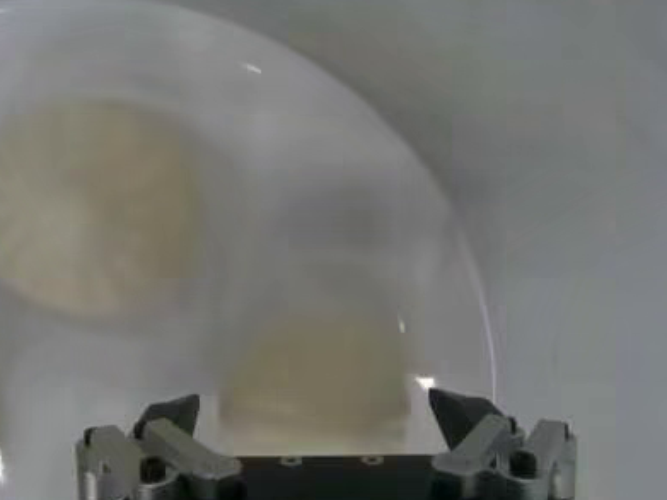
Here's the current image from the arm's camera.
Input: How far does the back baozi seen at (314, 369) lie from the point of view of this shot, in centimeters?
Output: 24.9 centimeters
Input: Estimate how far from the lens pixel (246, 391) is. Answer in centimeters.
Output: 24.7 centimeters
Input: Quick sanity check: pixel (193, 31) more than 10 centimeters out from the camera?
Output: yes
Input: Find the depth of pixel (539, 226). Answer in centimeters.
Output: 29.4 centimeters
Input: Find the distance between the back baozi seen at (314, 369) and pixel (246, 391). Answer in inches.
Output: 1.3 inches
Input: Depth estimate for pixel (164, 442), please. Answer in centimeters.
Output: 15.7 centimeters
